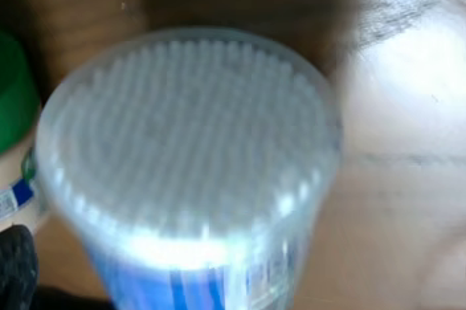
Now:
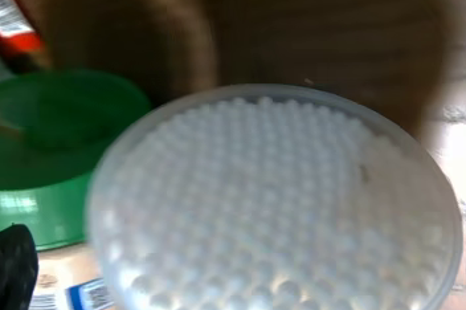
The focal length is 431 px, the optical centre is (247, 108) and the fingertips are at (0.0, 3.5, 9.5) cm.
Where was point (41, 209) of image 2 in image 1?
out of view
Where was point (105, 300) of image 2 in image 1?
[3, 208]
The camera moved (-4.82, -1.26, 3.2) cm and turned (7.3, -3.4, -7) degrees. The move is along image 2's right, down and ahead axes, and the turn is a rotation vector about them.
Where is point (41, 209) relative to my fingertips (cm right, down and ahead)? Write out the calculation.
Same point in image 1: out of view, so can't triangulate
Depth ≈ 11.4 cm
Right of the camera = (x - centre x) · depth / focal length = (41 - 247) · 11.4 / 431 = -5.4 cm
Down from the camera = (y - centre y) · depth / focal length = (209 - 108) · 11.4 / 431 = 2.7 cm
From the fingertips = (right, down, depth) - fingertips = (-5.4, 2.7, 11.4) - (0.0, 3.5, 9.5) = (-5.4, -0.8, 1.9) cm
Between the fingers? no
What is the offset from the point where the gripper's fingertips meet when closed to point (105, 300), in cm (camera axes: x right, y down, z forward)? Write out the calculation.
Same point in image 1: (3, 208)
Lens distortion: small
Without the rotation = (3, 208) rotated by (-7.3, 3.4, 7) degrees = (15, 234)
Shift in x = 15 - 105 = -90 px
Pixels from centre = 15 - 247 = -232 px
Depth = (focal length · move right - pixels from centre · move ahead) / shift = (431 · (-4.82) - (-232) · 3.2) / (-90) = (-2077.42 - (-742.4)) / (-90) = -1335.02 / (-90) = 14.8 cm
Right of the camera = (x - centre x) · depth / focal length = (105 - 247) · 14.8 / 431 = -4.9 cm
Down from the camera = (y - centre y) · depth / focal length = (300 - 108) · 14.8 / 431 = 6.6 cm
From the fingertips = (right, down, depth) - fingertips = (-4.9, 6.6, 14.8) - (0.0, 3.5, 9.5) = (-4.9, 3.1, 5.3) cm
Between the fingers? no
